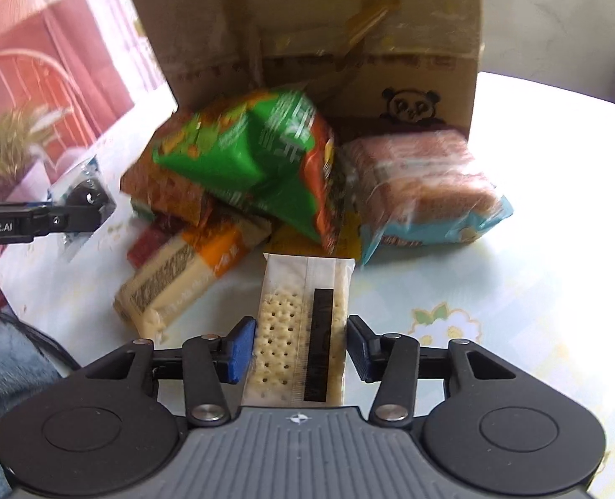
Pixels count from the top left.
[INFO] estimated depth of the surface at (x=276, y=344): 5 inches
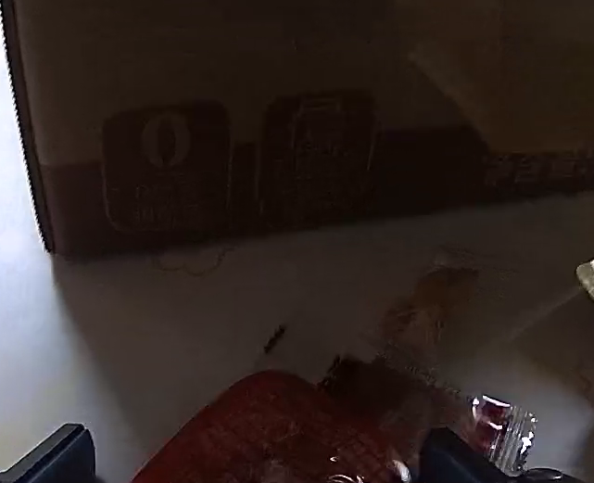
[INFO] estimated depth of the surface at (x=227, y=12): 7 inches
